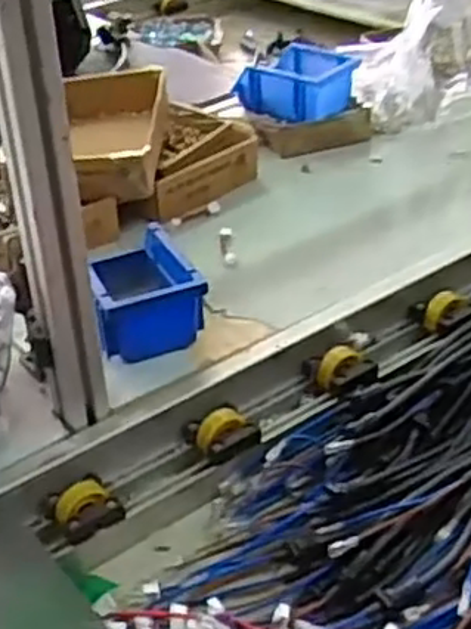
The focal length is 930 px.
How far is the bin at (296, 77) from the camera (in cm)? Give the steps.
Edge pixels: (234, 85), (352, 85)
Actual span ≈ 16.1 cm
Span in the image = 352 - 234 = 118 px
Depth = focal length * actual span / span in the image = 930 * 16.1 / 118 = 126.9 cm
